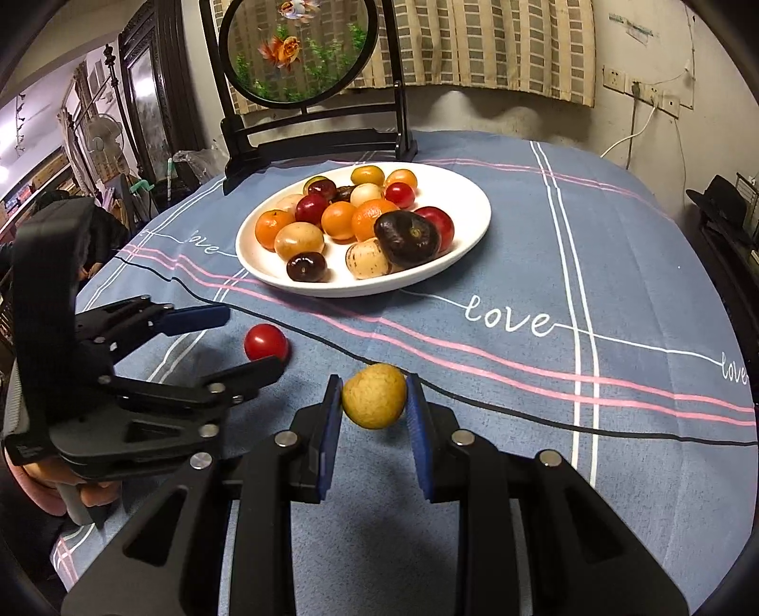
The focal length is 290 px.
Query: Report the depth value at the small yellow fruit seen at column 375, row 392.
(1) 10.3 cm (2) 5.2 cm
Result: (1)
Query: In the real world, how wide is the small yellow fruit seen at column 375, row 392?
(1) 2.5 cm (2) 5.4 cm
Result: (1)
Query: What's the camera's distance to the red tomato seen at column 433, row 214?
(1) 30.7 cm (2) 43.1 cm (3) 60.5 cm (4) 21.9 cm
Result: (4)
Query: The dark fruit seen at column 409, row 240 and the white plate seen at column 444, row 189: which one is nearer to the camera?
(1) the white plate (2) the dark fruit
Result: (2)
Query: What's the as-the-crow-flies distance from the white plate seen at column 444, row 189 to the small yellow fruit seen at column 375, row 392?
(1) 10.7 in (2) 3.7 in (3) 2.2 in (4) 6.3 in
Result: (1)
